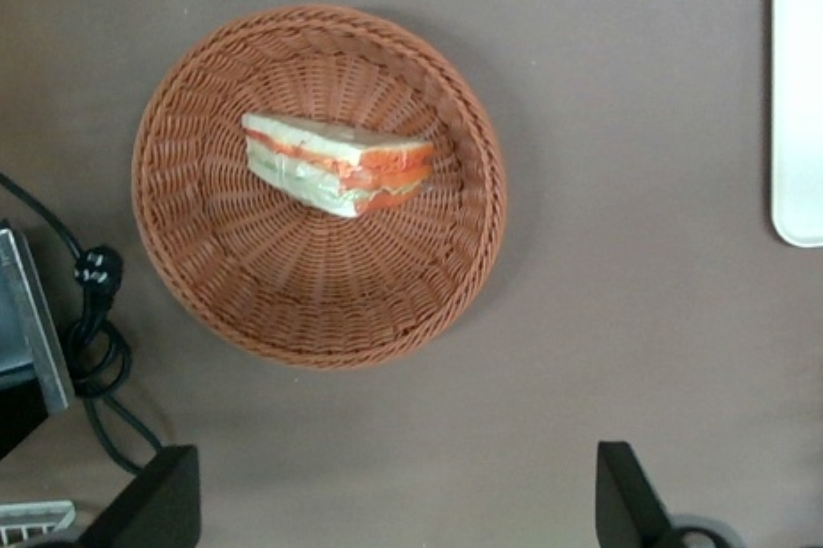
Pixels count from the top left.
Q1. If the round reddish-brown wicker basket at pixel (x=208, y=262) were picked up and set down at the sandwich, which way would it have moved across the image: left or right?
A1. right

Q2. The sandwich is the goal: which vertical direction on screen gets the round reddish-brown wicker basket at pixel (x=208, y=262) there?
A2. up

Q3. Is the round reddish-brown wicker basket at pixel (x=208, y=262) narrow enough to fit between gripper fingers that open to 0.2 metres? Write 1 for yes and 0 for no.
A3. 0

